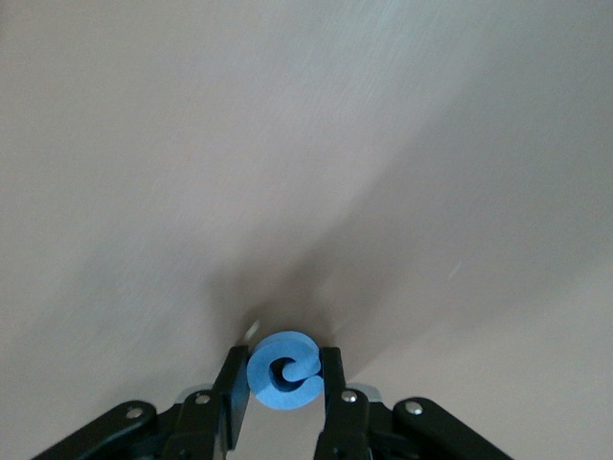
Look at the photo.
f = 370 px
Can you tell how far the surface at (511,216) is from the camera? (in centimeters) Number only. 15.3
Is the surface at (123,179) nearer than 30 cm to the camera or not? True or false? True
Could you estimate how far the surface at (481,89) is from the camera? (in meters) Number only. 0.145
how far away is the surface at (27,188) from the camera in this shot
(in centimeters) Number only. 14.7
